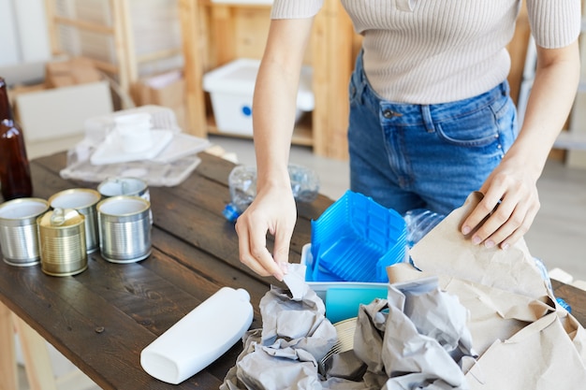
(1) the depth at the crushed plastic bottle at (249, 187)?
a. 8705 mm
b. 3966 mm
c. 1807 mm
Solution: c
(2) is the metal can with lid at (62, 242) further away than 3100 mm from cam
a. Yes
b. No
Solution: b
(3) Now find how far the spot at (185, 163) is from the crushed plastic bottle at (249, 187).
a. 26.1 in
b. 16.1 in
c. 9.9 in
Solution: c
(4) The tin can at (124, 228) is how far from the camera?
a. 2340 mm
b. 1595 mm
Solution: b
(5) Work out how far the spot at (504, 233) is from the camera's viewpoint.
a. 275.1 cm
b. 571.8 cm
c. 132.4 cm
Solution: c
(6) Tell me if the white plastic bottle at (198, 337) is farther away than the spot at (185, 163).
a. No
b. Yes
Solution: a
